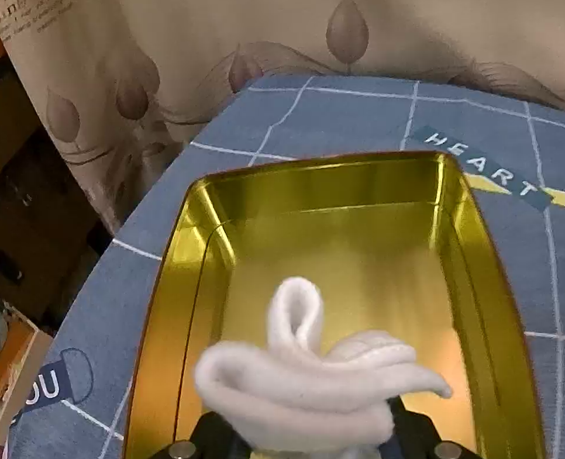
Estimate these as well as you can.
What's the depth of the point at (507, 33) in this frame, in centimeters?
27.5
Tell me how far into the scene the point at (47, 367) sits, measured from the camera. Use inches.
8.1
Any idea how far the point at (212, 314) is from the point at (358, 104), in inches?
10.2
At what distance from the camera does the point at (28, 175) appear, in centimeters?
57.8
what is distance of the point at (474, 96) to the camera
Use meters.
0.330
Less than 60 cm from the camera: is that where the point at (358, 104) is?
Yep
